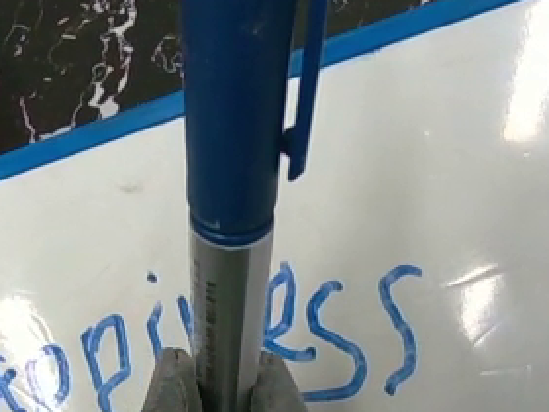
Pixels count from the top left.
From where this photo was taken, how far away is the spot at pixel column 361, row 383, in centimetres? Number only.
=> 16.9
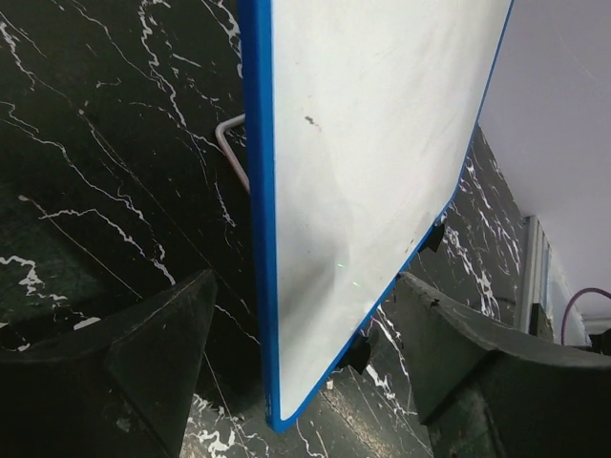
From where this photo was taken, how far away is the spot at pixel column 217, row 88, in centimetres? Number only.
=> 22.7
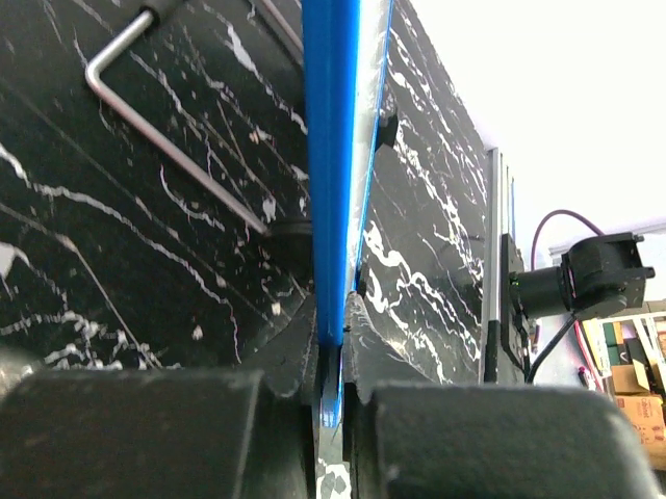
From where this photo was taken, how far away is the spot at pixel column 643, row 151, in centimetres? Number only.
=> 68.6
